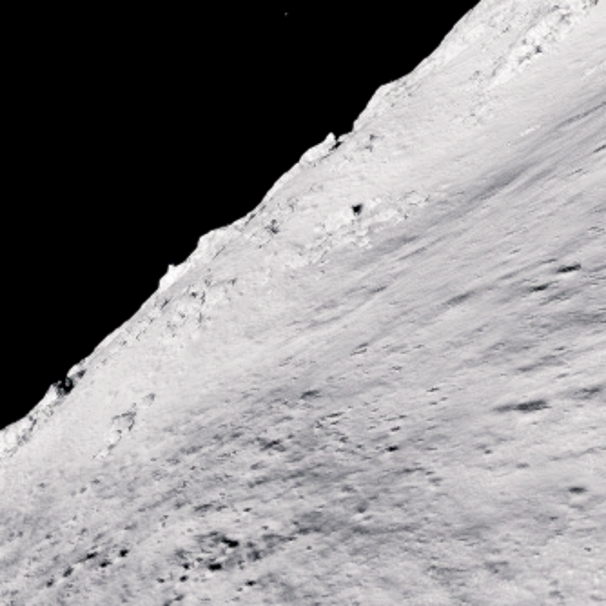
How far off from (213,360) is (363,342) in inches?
660

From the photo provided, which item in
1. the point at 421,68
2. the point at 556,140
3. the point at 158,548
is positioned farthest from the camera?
the point at 421,68

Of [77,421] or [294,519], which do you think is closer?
[294,519]

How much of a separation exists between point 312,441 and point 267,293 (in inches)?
902

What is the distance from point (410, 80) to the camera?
216ft

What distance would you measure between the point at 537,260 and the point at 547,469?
980 cm

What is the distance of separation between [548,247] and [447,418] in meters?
8.23

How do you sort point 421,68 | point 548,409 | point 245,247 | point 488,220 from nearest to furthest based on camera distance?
1. point 548,409
2. point 488,220
3. point 245,247
4. point 421,68

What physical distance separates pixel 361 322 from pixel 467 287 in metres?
5.86

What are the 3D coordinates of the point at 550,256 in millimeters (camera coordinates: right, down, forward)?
(7847, -1632, 19933)

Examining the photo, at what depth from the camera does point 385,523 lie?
13.6 metres

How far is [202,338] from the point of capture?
42.4 m

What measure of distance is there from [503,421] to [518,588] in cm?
453

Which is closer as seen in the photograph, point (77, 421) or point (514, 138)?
point (514, 138)

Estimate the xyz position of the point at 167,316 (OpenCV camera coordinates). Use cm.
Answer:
(-1230, 107, 5127)

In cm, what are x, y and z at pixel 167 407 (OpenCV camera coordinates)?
(-877, 649, 3704)

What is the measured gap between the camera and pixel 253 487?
62.1ft

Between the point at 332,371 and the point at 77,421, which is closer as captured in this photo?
the point at 332,371

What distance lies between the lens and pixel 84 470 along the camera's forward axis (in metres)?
36.8

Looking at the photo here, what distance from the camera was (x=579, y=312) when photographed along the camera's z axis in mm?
16174

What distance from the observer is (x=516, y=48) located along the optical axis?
48.3 metres

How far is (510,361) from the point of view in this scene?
53.1ft

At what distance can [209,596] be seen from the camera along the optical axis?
14972 millimetres
